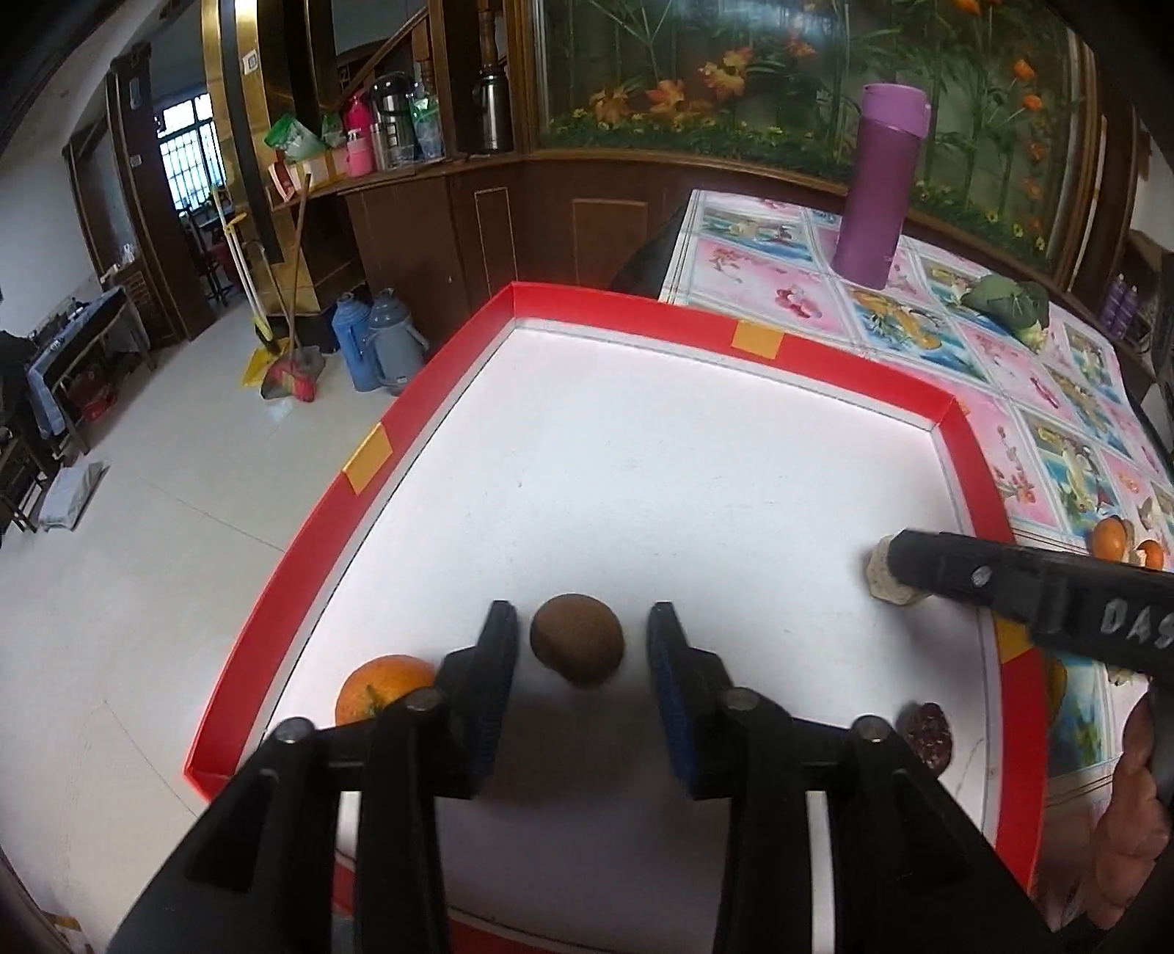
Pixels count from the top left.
If I poke the left side of the dark red fruit at [929, 734], as seen in the image, does it move closer to the round brown fruit at [578, 639]?
[A] yes [B] no
[B]
If a vertical line swept across the image from right to left, which would it hit last: the dark red fruit at [929, 734] or the orange at [386, 687]?
[A] the orange [B] the dark red fruit
[A]
If the picture were mirrored top-to-bottom, would the purple bottle at [877, 188] then sit nearer the top edge than the round brown fruit at [578, 639]?
[A] no [B] yes
[A]
Looking from the camera, where would a wedge on the round brown fruit at [578, 639] stop it from drifting sideways into the orange at [386, 687], left or right?
[A] right [B] left
[B]
